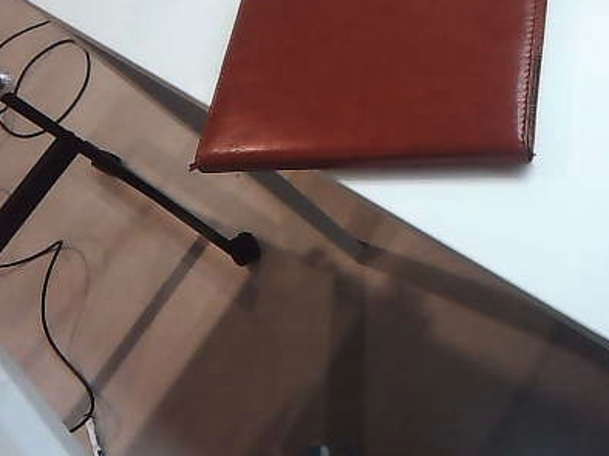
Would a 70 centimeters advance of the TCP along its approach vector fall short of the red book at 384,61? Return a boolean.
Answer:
false
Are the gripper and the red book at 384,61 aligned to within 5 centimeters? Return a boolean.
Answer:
false
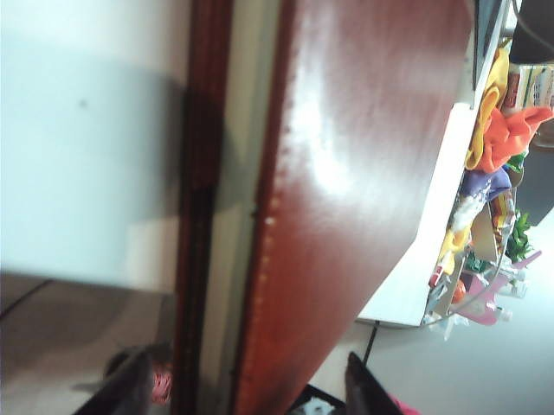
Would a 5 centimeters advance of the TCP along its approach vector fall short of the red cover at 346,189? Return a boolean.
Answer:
false
